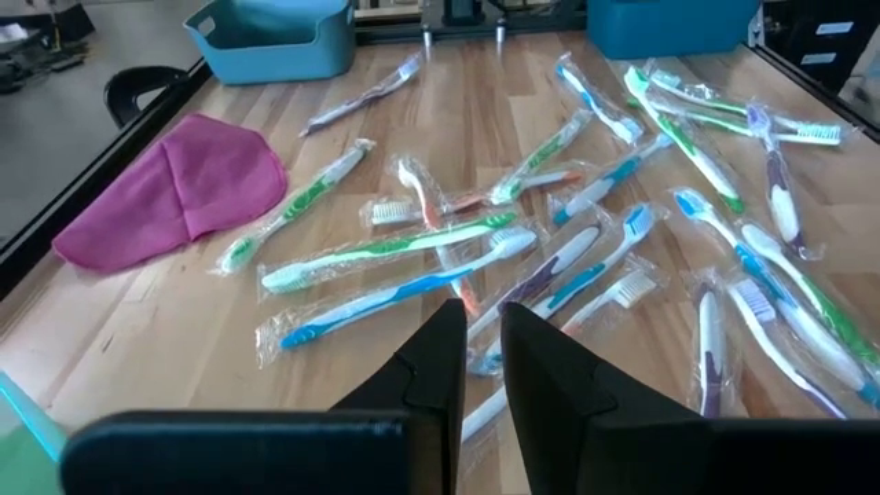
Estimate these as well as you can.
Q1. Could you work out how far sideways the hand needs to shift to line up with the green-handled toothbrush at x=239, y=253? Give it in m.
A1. left by 0.168 m

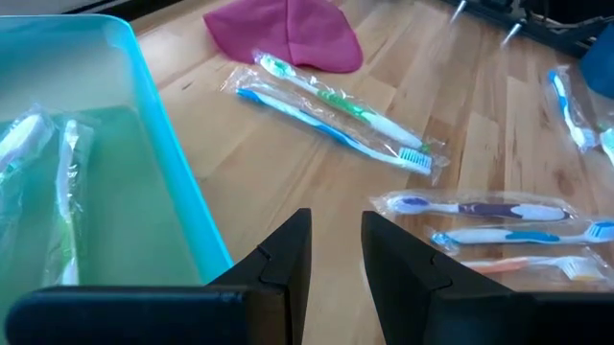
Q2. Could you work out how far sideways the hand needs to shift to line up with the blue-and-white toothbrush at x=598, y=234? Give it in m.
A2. right by 0.238 m

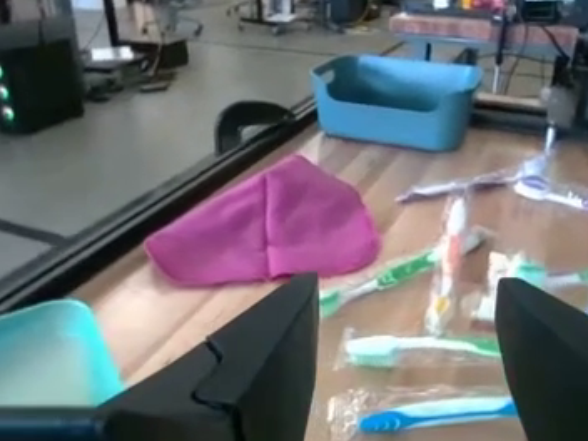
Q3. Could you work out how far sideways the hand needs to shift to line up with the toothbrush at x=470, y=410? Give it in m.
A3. right by 0.049 m

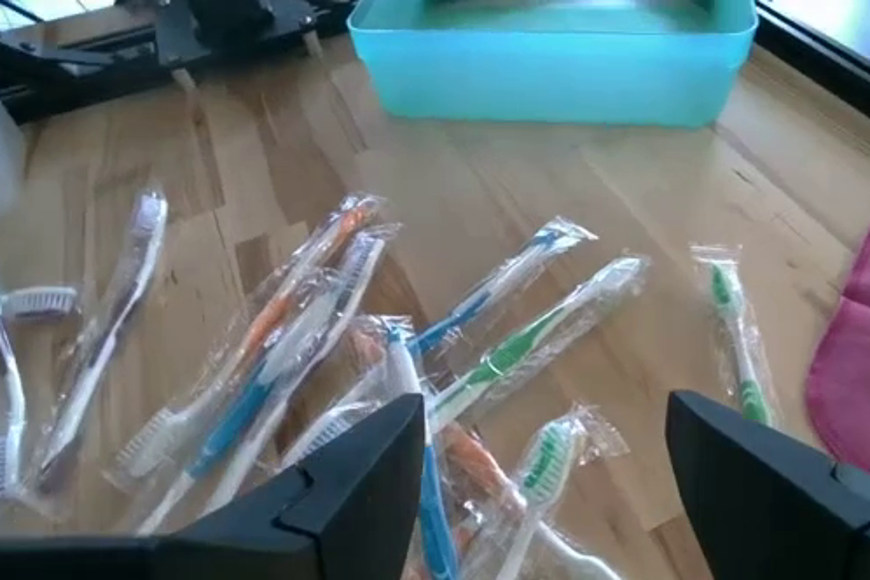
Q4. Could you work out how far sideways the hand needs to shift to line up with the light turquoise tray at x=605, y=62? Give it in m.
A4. right by 0.051 m

